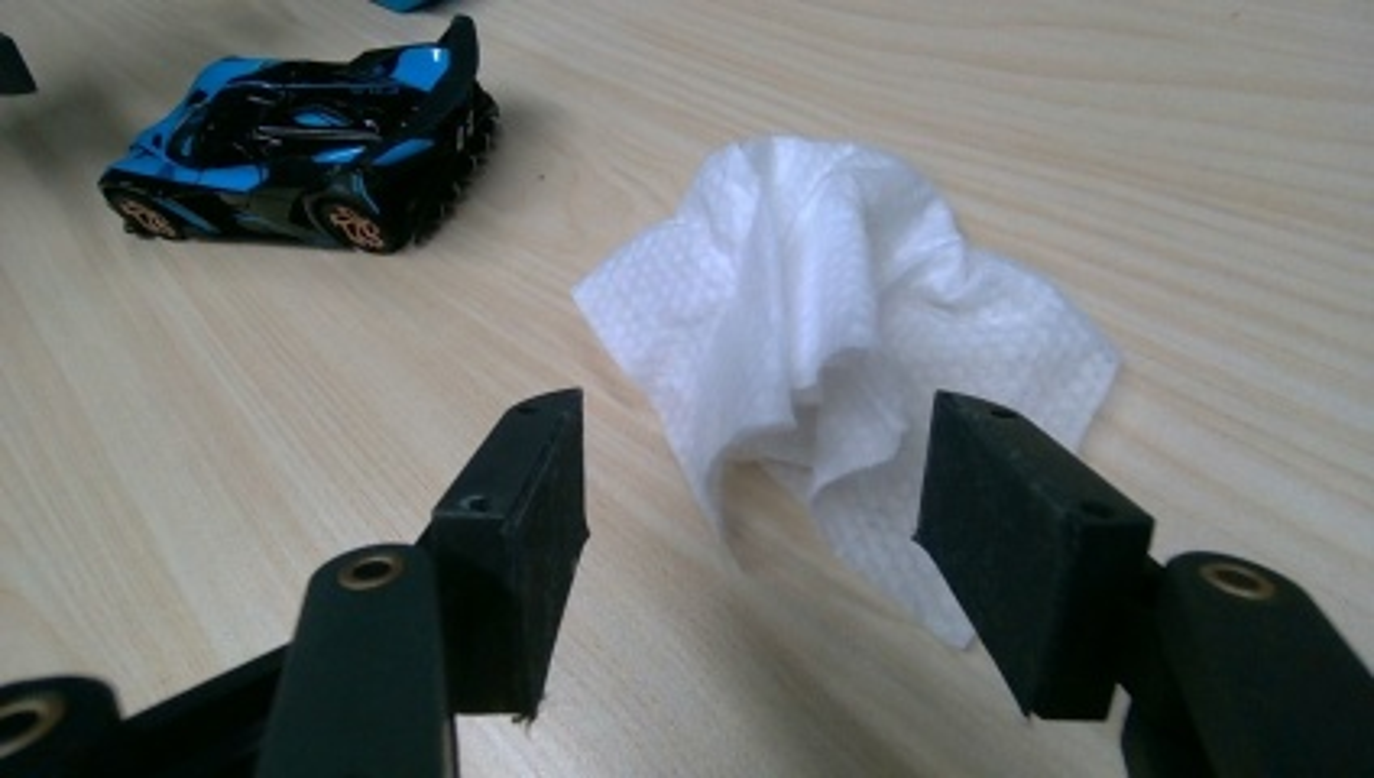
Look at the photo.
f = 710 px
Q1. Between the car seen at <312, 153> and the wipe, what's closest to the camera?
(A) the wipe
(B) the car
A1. A

